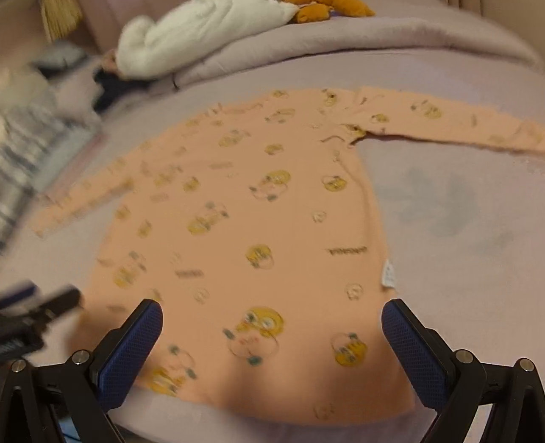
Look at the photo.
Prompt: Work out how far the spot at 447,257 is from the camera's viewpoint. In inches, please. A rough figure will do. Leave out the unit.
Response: 7

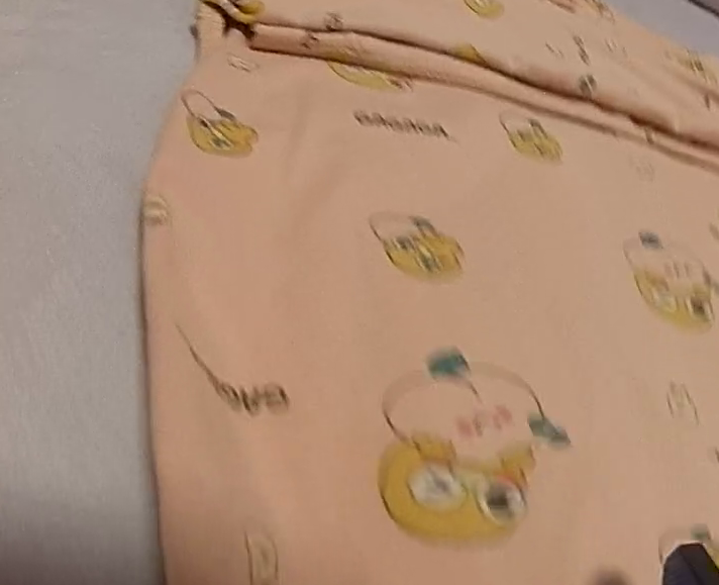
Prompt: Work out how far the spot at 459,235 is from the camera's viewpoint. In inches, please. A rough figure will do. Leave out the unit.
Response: 7

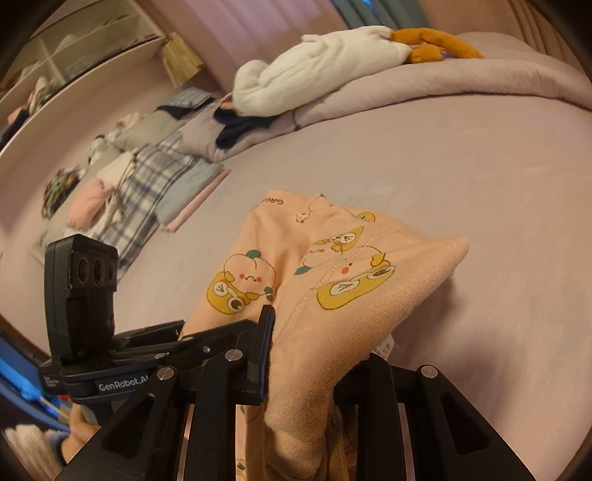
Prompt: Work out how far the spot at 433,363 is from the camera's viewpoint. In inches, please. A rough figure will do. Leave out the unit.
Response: 5

